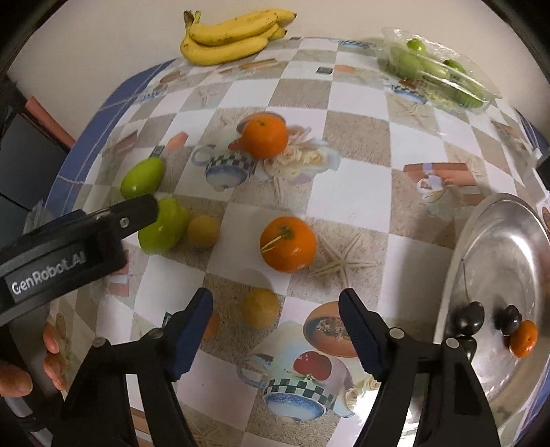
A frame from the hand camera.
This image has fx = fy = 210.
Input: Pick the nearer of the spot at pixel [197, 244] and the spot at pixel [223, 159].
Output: spot at pixel [197, 244]
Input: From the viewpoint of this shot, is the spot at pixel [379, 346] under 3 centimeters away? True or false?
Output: False
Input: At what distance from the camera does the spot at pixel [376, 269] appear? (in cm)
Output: 13.7
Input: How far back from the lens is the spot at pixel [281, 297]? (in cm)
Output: 14.3
